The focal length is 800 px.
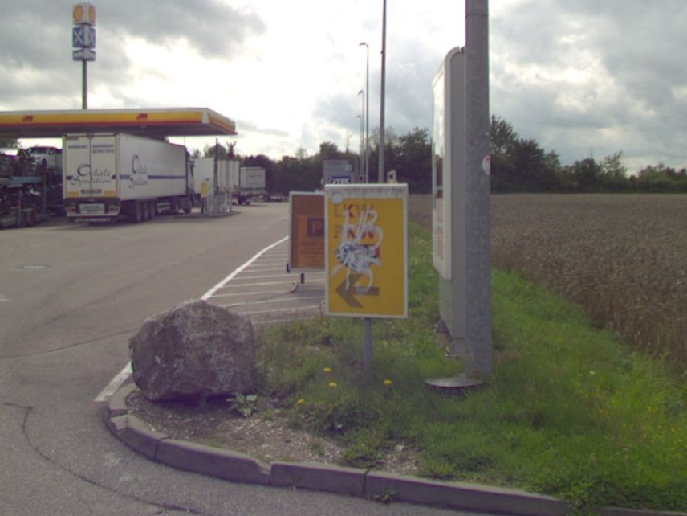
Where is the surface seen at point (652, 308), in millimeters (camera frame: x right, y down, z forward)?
(2808, 427, 7829)

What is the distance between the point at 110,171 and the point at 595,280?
2745 centimetres

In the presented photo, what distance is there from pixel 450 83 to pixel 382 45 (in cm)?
2119

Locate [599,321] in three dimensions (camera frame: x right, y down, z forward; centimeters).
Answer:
(274, 64, 914)

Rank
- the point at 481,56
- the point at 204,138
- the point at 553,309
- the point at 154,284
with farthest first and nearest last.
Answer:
the point at 204,138 > the point at 154,284 > the point at 553,309 > the point at 481,56

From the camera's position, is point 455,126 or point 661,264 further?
point 661,264

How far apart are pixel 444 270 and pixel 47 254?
1400 centimetres

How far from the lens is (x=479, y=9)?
571 cm

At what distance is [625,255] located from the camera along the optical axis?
10682 mm

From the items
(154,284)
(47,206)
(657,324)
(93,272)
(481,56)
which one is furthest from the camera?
(47,206)

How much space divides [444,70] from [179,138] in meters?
46.2

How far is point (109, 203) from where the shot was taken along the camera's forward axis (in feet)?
111

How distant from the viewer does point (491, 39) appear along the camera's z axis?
578 centimetres

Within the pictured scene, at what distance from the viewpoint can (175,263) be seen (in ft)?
55.6

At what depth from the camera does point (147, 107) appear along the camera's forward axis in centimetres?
4170

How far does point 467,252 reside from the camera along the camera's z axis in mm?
7080

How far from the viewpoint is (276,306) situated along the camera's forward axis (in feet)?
35.9

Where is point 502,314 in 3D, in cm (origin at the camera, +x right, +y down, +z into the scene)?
(161, 55, 855)

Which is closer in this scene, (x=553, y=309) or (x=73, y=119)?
(x=553, y=309)

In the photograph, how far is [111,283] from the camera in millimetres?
13127

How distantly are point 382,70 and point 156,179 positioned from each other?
55.3 feet

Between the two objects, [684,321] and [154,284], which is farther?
[154,284]

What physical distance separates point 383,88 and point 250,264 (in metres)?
12.6
